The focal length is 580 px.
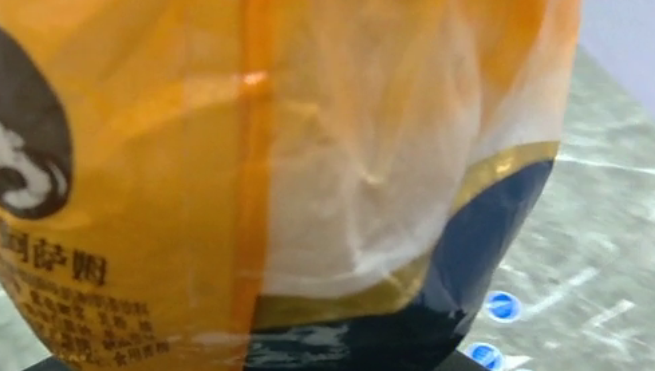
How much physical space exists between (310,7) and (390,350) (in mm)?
41

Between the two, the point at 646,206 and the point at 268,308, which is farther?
the point at 646,206

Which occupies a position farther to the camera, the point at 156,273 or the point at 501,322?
the point at 501,322

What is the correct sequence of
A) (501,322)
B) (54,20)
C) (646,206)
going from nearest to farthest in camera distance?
(54,20) → (501,322) → (646,206)

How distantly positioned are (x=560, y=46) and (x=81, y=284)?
0.195ft

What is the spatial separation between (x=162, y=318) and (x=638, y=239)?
59.7cm

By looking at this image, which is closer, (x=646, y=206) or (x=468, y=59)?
(x=468, y=59)

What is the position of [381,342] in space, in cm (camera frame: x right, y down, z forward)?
(0.6, 1.8, 6.8)

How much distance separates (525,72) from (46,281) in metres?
0.057

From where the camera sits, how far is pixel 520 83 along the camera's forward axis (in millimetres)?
67

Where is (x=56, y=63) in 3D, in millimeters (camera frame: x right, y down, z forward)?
(-24, -11, 52)

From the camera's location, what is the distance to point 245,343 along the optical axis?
63mm

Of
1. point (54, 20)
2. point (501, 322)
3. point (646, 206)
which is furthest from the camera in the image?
point (646, 206)

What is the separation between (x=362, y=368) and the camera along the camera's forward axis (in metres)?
0.070

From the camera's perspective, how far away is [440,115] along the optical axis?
0.062 m

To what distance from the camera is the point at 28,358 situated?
1.644 ft

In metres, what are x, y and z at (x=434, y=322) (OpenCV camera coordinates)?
(0.013, 0.017, 0.070)

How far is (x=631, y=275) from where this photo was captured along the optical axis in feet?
1.791

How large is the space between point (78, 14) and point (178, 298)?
2.9cm

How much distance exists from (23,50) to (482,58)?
45 millimetres

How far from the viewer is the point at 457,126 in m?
0.063

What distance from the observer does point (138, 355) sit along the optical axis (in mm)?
65

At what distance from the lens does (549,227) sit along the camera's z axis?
0.573 m
